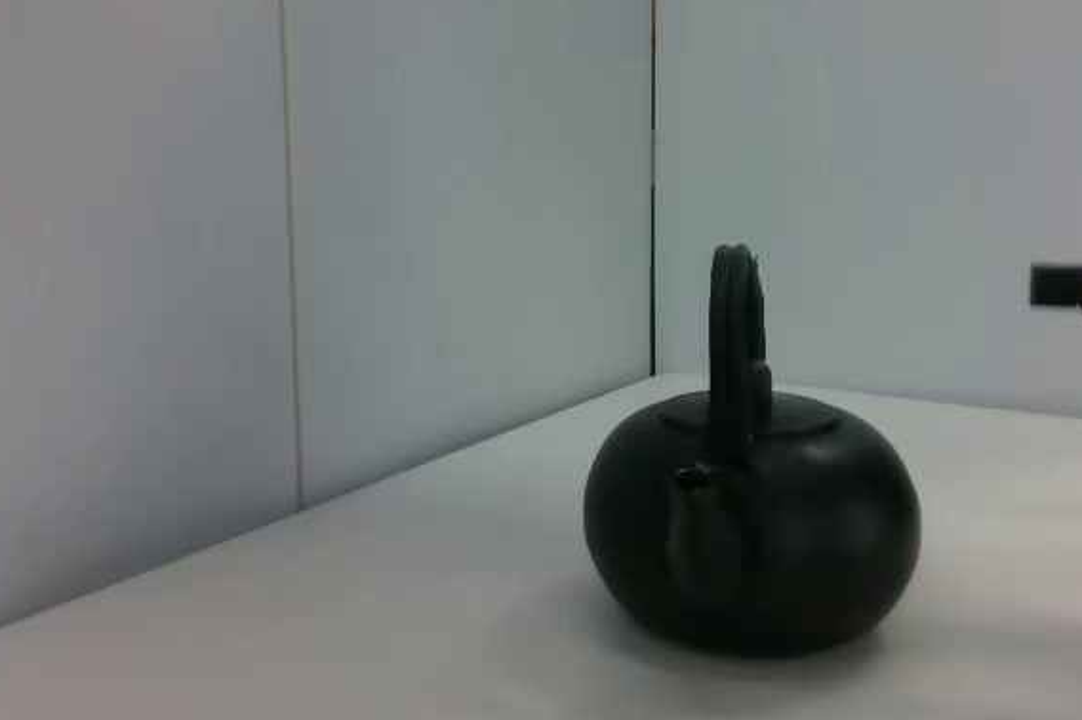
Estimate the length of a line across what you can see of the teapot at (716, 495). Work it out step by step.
Real size ~ 11.5 cm
Edge pixels: (602, 578), (836, 408)
Size in the image = sqrt((836 - 602)**2 + (578 - 408)**2) = 289 px
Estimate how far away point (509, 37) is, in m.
0.768
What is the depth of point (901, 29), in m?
0.817
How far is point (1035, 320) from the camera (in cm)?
80.2
